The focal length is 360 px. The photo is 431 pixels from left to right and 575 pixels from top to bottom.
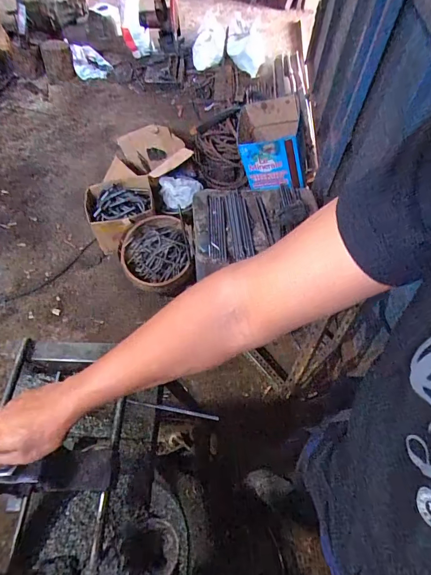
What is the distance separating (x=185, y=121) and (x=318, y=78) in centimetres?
92.2

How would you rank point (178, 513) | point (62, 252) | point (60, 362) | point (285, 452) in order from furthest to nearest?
point (62, 252)
point (285, 452)
point (178, 513)
point (60, 362)

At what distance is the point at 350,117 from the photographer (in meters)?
1.405

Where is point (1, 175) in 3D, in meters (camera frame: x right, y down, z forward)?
(-1.262, -0.659, 2.134)

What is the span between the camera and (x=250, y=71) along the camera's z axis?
247.0 cm

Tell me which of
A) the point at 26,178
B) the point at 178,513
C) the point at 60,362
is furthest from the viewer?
the point at 26,178

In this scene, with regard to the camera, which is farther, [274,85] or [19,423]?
[274,85]

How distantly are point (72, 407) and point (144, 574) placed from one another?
1.128 ft

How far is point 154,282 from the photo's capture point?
1.517 m

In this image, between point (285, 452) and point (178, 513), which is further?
point (285, 452)

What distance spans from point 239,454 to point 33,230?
1454mm

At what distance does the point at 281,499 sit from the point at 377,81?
4.832ft

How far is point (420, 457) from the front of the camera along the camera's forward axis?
0.870 ft

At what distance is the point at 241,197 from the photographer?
1429 mm

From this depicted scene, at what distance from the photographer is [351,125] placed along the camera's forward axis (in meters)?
1.408

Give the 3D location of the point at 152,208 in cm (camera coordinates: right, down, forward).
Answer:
(-28.0, -34.9, 161.0)

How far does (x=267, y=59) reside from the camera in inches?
99.01

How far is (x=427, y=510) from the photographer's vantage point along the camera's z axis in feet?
0.830

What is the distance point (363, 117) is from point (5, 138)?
2248mm

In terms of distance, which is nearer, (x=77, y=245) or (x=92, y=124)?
(x=77, y=245)

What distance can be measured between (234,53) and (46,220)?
5.509 feet

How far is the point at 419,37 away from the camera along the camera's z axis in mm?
1156

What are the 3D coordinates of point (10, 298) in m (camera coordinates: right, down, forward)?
(-0.899, 0.048, 1.587)
